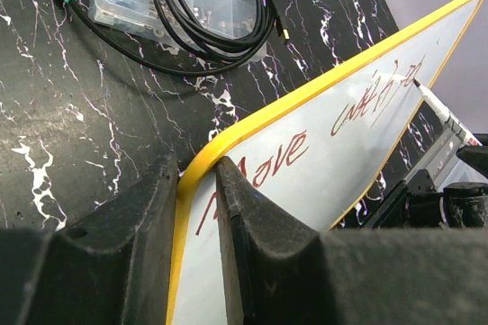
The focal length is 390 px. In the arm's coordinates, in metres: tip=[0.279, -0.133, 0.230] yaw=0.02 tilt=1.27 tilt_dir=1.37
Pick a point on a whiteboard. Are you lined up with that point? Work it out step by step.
Whiteboard: at (310, 147)
Going straight down, the gripper lands at: (194, 159)
Error right in the image ≈ 0.089 m
Error up in the image ≈ 0.020 m
Image right, in the arm's axes = (cos(yaw), sin(yaw)) = (cos(0.02), sin(0.02)) = (1.000, 0.020)
Image up, in the arm's axes = (-sin(yaw), cos(yaw)) = (-0.020, 1.000)
Move = error right × image right + error up × image up = 0.089 × (1.000, 0.020) + 0.020 × (-0.020, 1.000) = (0.089, 0.022) m
Target = tip + move = (0.279, -0.133) + (0.089, 0.022) = (0.368, -0.111) m
Distance to move = √(0.089² + 0.022²) = 0.092 m
Lined up (within 0.02 m)? 0.092 ≥ 0.02, so no
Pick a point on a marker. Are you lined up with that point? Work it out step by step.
Marker: at (450, 121)
Going straight down, the gripper lands at: (194, 159)
Error right in the image ≈ 0.265 m
Error up in the image ≈ 0.066 m
Image right, in the arm's axes = (cos(yaw), sin(yaw)) = (cos(0.02), sin(0.02)) = (1.000, 0.020)
Image up, in the arm's axes = (-sin(yaw), cos(yaw)) = (-0.020, 1.000)
Move = error right × image right + error up × image up = 0.265 × (1.000, 0.020) + 0.066 × (-0.020, 1.000) = (0.264, 0.071) m
Target = tip + move = (0.279, -0.133) + (0.264, 0.071) = (0.543, -0.062) m
Distance to move = √(0.264² + 0.071²) = 0.273 m
Lined up (within 0.02 m)? 0.273 ≥ 0.02, so no
